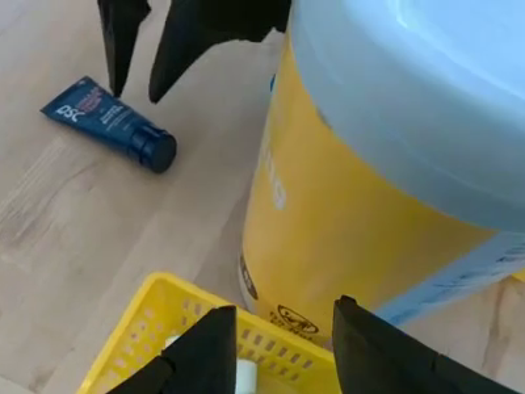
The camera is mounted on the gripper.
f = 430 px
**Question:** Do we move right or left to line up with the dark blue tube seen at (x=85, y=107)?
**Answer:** left

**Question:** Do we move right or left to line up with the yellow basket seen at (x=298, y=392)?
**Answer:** right

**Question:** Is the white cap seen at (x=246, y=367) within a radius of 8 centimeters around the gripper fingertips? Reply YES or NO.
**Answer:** NO

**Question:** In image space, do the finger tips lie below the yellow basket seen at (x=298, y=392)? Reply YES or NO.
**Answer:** NO

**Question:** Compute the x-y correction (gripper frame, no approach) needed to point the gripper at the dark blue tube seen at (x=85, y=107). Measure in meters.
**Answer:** 0.124 meters left / 0.042 meters up

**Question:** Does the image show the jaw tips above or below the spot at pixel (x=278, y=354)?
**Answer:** above

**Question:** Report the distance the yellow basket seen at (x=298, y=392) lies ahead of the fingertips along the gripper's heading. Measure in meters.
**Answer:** about 0.105 meters

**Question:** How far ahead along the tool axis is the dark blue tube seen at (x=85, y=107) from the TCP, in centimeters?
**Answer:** about 22.3 centimeters

